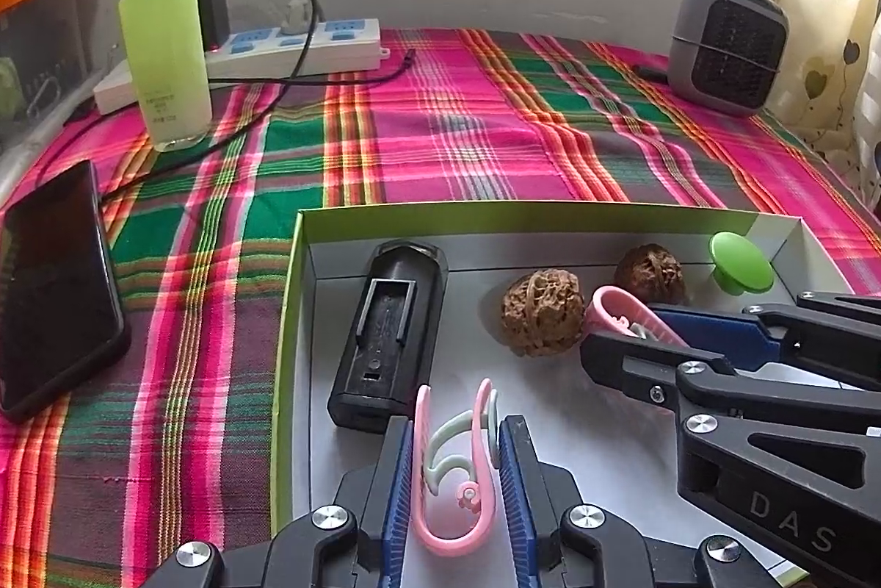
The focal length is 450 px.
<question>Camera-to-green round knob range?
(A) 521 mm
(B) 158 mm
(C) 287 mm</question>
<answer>B</answer>
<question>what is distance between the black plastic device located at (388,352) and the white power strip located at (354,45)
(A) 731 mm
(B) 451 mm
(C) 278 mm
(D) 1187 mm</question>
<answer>C</answer>
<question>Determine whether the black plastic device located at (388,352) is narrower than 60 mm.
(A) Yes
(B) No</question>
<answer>A</answer>
